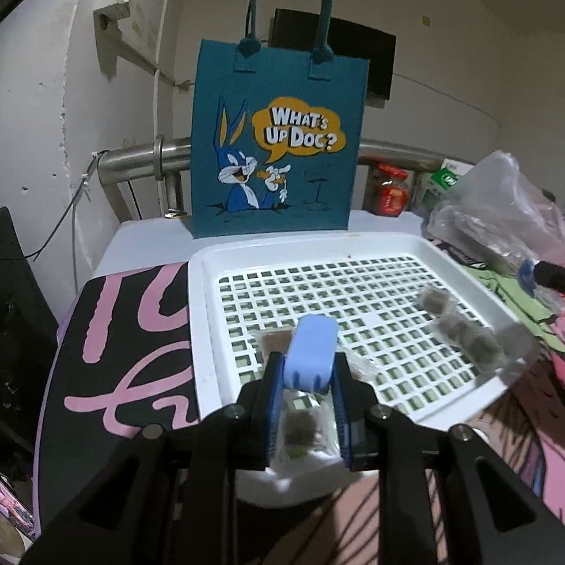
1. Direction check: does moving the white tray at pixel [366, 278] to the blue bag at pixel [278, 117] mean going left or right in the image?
left
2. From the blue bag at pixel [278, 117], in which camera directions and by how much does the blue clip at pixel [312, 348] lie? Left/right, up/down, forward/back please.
4.5 centimetres right, 27.4 centimetres down, 21.8 centimetres back
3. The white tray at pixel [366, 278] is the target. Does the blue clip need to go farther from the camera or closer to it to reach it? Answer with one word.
farther
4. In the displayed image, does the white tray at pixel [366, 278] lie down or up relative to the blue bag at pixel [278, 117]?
down
